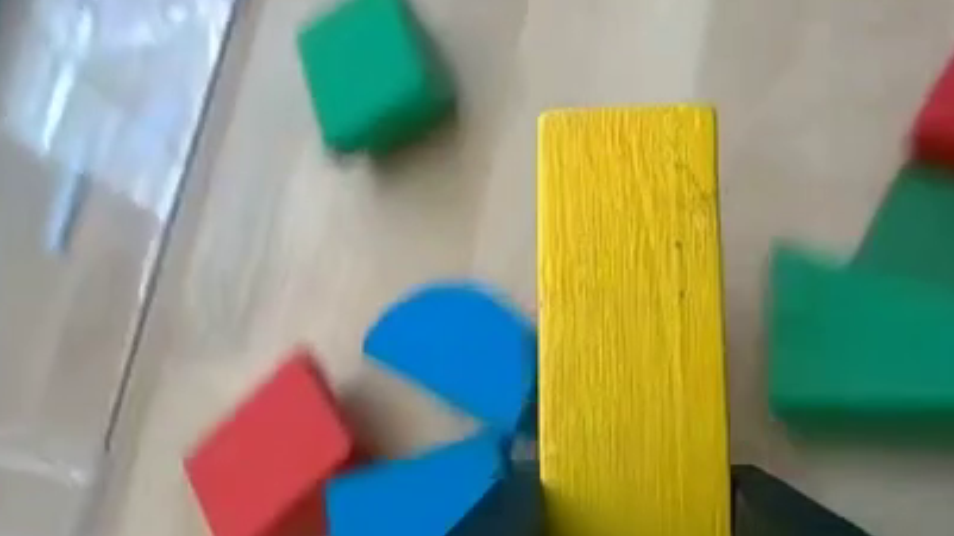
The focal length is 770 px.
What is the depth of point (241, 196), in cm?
21.6
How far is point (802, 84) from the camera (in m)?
0.15
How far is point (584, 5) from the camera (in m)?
0.18
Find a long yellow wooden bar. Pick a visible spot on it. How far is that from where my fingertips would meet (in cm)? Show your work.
Where the fingertips would meet: pixel (617, 515), depth ~ 11.0 cm
Long yellow wooden bar: pixel (629, 387), depth ~ 9.7 cm
Forward = object depth - fingertip depth = 9.7 - 11.0 = -1.3 cm
Right of the fingertips ~ 0.0 cm
Down from the fingertips ~ -1.8 cm
Total distance = sqrt(forward**2 + right**2 + down**2) = sqrt((-1.3)**2 + 0.0**2 + (-1.8)**2) = 2.2 cm
